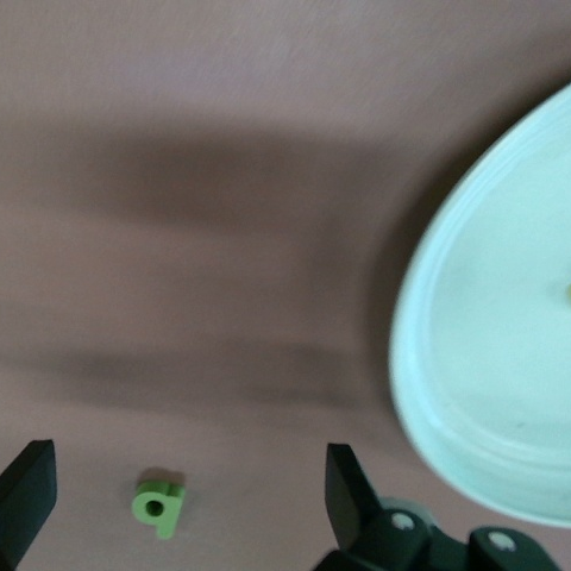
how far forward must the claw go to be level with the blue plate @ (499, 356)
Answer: approx. 3.0 cm
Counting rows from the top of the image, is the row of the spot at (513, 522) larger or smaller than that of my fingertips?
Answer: larger
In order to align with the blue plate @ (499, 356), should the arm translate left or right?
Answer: right
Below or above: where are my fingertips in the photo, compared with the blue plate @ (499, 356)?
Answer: below
